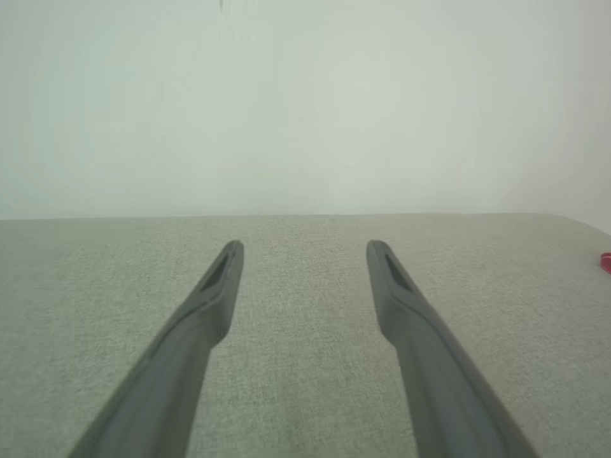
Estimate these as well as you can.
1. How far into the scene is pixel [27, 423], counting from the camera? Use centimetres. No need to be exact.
about 14 centimetres
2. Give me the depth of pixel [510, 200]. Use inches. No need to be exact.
about 28 inches
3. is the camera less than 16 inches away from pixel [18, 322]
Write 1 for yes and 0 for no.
1
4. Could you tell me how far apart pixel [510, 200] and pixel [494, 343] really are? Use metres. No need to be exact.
about 0.61 metres
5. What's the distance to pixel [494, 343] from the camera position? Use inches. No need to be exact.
about 9 inches
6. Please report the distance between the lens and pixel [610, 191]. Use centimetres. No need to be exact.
about 79 centimetres
